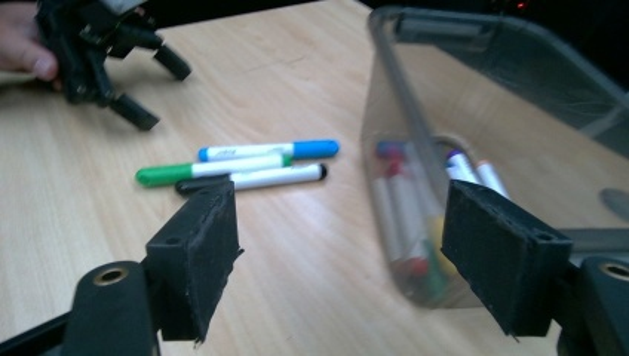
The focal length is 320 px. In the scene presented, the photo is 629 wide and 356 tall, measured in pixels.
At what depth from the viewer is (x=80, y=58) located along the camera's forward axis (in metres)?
0.286

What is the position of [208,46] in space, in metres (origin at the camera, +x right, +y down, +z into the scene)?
(-0.147, -0.183, 0.448)

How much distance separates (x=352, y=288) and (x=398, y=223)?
6.5 centimetres

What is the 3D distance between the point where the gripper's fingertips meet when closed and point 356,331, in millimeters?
151

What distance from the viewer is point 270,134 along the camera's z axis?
344 millimetres

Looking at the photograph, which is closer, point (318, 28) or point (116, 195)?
point (116, 195)

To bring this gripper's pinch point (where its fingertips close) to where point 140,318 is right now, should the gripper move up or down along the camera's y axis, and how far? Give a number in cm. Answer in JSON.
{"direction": "down", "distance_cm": 1.6}

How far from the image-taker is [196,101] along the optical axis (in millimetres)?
367

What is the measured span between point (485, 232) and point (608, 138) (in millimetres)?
221

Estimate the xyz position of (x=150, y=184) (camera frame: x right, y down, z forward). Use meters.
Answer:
(-0.140, 0.006, 0.275)

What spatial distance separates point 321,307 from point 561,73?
0.265 m

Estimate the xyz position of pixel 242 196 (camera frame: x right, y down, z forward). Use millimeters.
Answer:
(-64, 16, 287)

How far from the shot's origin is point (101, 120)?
0.330 meters

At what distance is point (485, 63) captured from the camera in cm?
31.3

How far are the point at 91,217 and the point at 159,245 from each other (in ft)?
0.799

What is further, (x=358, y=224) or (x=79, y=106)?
(x=79, y=106)

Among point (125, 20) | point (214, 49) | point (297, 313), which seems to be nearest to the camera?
point (297, 313)

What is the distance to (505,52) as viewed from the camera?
0.987 ft

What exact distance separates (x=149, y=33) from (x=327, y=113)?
0.214 metres

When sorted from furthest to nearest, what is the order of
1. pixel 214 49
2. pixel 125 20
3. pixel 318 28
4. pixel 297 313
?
pixel 318 28 → pixel 214 49 → pixel 125 20 → pixel 297 313

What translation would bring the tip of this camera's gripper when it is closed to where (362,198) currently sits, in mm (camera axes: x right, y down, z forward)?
(37, 12, 189)

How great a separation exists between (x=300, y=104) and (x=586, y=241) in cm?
30.6

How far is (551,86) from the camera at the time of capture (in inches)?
10.55

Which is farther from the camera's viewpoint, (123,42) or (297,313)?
(123,42)

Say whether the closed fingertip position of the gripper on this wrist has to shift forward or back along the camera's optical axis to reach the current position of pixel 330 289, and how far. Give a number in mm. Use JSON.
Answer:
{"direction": "forward", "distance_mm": 128}

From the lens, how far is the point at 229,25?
0.495 metres

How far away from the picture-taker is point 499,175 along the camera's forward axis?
0.330 m
